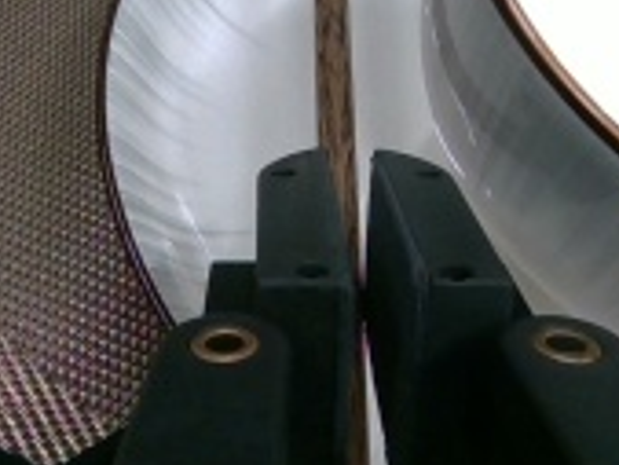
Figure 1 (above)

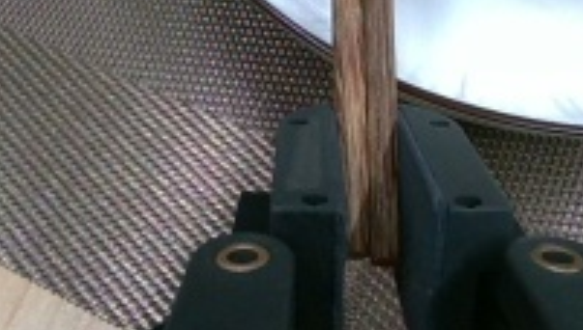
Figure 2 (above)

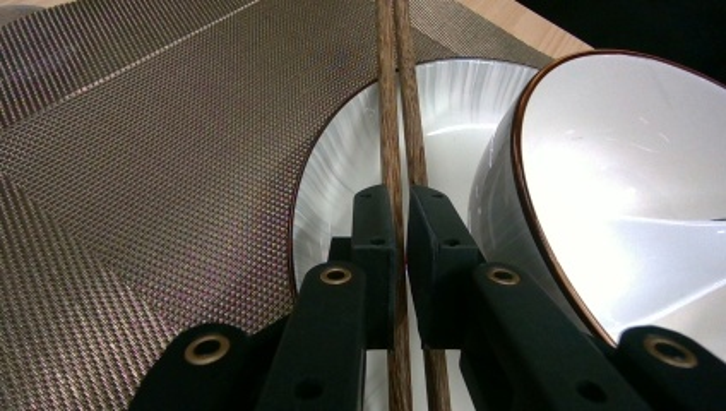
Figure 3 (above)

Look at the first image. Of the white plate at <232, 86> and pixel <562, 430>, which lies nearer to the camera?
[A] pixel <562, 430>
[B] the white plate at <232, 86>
[A]
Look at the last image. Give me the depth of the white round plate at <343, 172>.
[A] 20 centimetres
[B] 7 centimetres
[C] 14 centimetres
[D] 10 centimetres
[C]
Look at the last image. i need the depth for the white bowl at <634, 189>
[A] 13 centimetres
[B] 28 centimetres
[A]
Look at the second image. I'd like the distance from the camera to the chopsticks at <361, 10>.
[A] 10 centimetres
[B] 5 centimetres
[A]
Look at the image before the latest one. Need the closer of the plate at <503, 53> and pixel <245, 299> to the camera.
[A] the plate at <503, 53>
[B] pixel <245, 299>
[B]
